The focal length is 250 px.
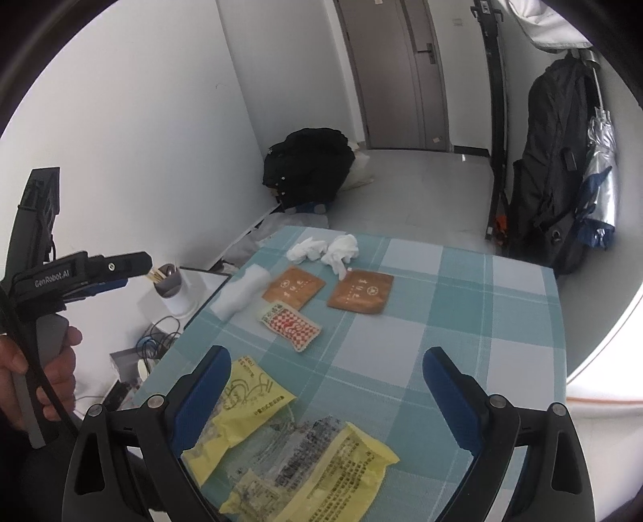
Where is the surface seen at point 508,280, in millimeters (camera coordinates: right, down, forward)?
(217, 2, 241)

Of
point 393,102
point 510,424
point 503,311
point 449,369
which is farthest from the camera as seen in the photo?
point 393,102

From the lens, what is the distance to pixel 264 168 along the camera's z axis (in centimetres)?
114.9

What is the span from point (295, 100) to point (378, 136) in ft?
3.712

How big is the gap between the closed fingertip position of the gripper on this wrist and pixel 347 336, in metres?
0.121

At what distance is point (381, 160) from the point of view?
1931 mm

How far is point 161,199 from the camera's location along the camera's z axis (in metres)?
0.775

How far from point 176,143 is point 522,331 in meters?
1.158

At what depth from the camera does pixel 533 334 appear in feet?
0.605

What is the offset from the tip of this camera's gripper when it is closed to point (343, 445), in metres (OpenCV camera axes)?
(0.011, 0.090, 0.028)

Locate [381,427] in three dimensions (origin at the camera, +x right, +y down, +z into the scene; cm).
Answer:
(4.4, 12.1, 17.2)

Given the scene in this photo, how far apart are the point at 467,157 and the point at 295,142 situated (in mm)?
1625

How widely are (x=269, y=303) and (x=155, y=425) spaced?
9.86 inches

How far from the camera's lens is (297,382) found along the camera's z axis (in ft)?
0.720

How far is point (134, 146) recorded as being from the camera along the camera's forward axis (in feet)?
1.970

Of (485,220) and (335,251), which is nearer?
(335,251)

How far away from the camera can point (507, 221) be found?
0.516 metres

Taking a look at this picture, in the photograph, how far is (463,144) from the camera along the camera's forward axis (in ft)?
5.926

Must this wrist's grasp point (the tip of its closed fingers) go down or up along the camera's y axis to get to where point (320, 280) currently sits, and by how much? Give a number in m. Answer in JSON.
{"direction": "up", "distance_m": 0.035}

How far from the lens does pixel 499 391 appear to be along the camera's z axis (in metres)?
0.161

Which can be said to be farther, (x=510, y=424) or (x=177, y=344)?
(x=177, y=344)

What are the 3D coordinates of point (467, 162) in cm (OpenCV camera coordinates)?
(115.8, -96.2, 165.5)

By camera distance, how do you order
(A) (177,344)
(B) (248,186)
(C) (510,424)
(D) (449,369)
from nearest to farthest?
(C) (510,424) → (D) (449,369) → (A) (177,344) → (B) (248,186)

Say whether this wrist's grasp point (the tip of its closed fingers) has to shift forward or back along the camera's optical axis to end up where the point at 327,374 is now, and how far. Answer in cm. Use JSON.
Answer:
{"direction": "forward", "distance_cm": 9.1}

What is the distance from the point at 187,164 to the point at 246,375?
3.220ft

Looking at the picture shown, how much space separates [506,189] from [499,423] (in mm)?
1288
